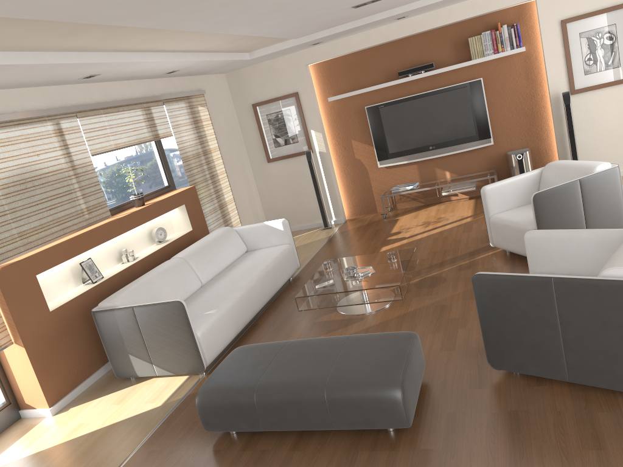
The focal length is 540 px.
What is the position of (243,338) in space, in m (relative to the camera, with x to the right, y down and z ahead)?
(-0.59, 0.92, 4.72)

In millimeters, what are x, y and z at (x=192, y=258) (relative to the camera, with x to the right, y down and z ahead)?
(-1168, 248, 5297)

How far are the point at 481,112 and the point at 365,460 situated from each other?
5.51m

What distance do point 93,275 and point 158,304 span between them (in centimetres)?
122

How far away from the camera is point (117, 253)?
5487 millimetres

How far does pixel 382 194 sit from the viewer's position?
7.52 metres

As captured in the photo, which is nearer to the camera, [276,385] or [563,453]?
[563,453]

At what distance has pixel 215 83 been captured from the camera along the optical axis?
7.60m

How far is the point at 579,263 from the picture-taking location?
11.0 feet

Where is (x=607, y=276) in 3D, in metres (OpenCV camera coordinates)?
(1.43, 0.21, 2.61)

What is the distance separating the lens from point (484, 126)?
23.5 ft

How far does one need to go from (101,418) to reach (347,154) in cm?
516

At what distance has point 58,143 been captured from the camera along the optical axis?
4778mm

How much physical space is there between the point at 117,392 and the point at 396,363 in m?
2.49

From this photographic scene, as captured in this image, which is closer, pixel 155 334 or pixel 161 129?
pixel 155 334

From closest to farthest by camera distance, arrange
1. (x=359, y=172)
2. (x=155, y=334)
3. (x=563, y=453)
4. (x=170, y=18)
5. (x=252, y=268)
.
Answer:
1. (x=563, y=453)
2. (x=170, y=18)
3. (x=155, y=334)
4. (x=252, y=268)
5. (x=359, y=172)

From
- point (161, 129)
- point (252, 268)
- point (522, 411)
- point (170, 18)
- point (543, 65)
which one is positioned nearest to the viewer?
point (522, 411)

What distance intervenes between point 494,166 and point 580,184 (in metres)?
2.95

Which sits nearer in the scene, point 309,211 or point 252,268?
point 252,268

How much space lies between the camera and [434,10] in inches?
266

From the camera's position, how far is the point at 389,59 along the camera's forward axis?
7366mm

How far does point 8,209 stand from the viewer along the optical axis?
4.21 meters

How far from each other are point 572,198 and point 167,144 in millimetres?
4645
